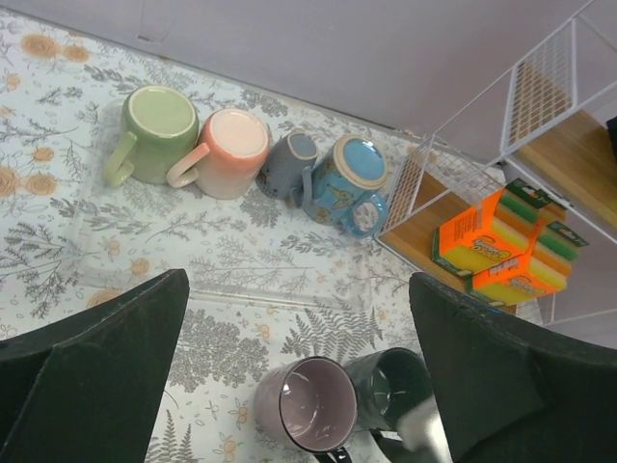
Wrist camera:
Judging by depth only, is the spot at pixel <99, 127> nearer to the viewer than the spot at pixel <462, 115>? Return a boolean. True
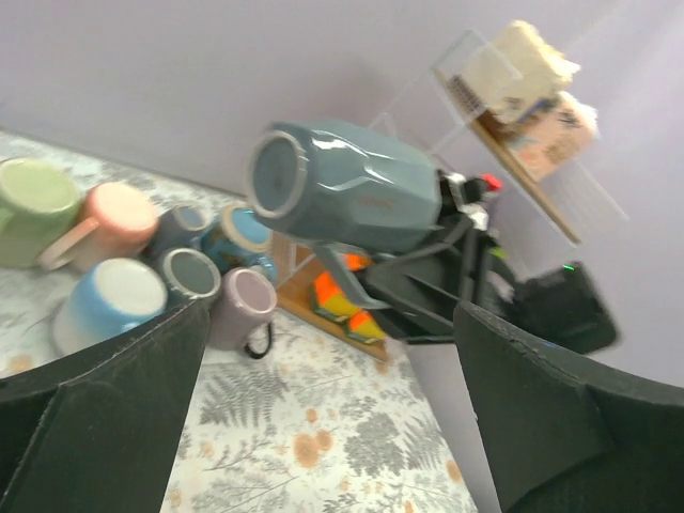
Judging by depth only, is the spot at pixel <177, 386> nearer to the viewer than the spot at pixel <106, 35>? Return a boolean. True
